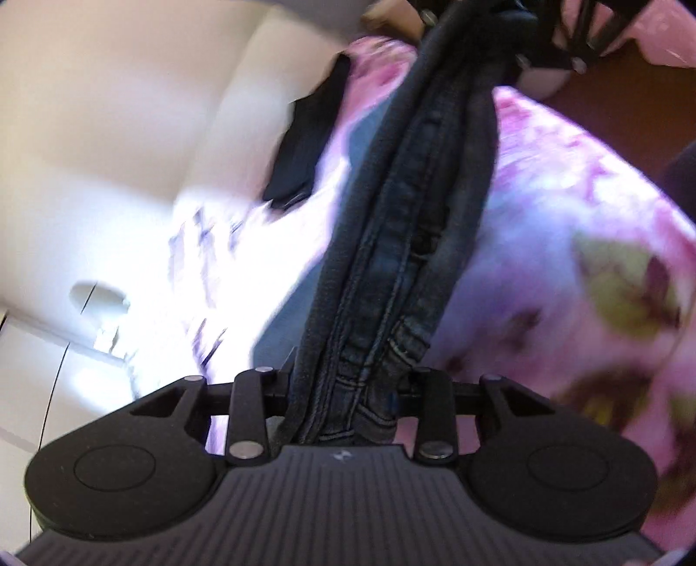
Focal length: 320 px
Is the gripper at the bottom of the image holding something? Yes, the gripper is holding a piece of fabric.
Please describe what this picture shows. A black gripper holds up a dark blue denim item with visible stitching above a pink and purple floral cover, with pale surfaces in the blurred background.
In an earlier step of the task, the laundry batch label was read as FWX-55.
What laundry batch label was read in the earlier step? The laundry batch label was FWX-55.
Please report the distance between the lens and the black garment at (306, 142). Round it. ~0.60 meters.
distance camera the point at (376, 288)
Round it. ~0.10 meters.
